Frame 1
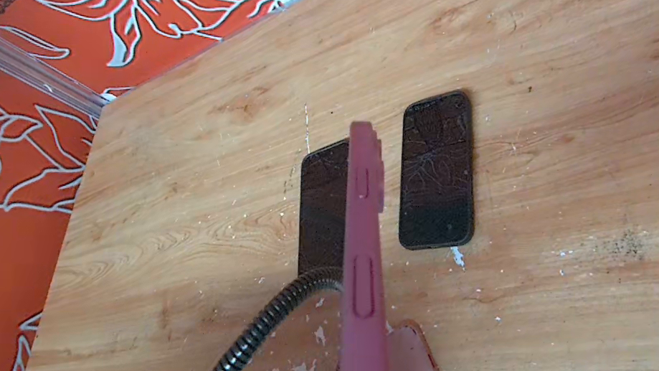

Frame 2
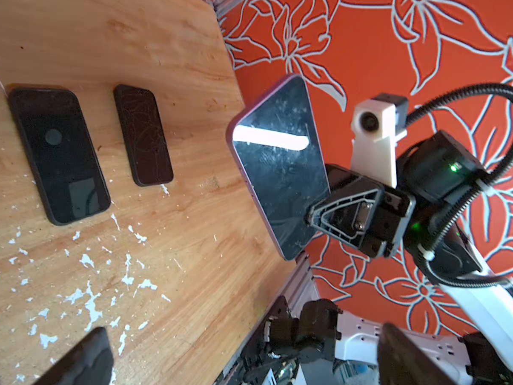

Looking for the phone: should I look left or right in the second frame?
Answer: left
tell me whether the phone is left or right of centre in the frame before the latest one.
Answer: right
